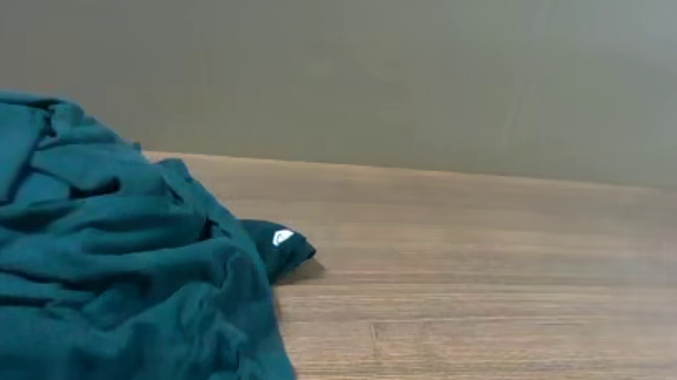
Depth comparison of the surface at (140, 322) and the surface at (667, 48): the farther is the surface at (667, 48).
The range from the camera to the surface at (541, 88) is 0.61 m.
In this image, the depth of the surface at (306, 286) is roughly 0.42 m.
